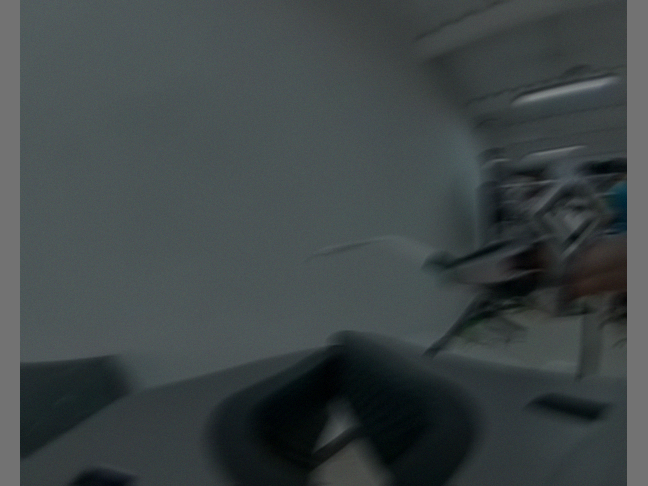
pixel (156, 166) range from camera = 0.47 m
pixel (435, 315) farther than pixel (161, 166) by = 0.95 m
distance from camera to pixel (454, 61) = 1.93 m
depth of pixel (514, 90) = 2.18 m
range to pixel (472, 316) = 1.52 m
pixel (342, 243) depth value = 0.88 m
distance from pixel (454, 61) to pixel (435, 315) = 2.83 m
